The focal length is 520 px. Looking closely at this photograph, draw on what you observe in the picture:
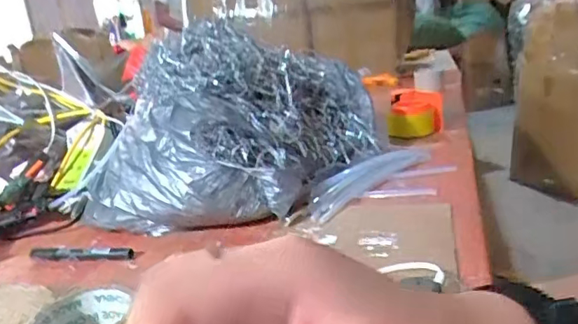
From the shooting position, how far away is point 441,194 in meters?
0.669

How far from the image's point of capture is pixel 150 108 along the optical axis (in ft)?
2.273

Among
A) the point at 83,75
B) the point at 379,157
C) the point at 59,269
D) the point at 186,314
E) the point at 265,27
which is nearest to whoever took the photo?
the point at 186,314

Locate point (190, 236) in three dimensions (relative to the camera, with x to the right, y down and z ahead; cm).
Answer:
(-12.2, 9.2, 63.6)

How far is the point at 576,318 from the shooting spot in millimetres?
222

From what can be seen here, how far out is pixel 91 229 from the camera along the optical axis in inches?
27.31

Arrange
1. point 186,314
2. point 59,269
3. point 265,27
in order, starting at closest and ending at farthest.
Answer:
point 186,314 < point 59,269 < point 265,27

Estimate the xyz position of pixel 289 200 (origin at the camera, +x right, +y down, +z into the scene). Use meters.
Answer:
(0.000, 0.046, 0.620)

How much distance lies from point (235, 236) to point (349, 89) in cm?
35.0

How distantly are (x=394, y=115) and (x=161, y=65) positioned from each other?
46.3cm

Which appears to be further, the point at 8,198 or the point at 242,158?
the point at 8,198

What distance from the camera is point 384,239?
0.565 meters

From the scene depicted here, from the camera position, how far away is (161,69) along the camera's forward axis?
0.728 metres

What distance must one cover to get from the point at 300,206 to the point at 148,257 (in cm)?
21.4

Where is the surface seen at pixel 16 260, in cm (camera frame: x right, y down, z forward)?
(-34.5, 12.5, 65.1)

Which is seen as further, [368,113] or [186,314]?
[368,113]

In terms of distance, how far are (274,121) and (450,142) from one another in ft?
1.159

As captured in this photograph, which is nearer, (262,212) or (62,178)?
(262,212)

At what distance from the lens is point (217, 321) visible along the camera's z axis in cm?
16.6

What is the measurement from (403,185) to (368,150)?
10.3 cm

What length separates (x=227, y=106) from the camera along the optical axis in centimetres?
69.0

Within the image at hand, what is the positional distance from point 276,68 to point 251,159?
0.171 metres

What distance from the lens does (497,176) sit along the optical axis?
2.711 m
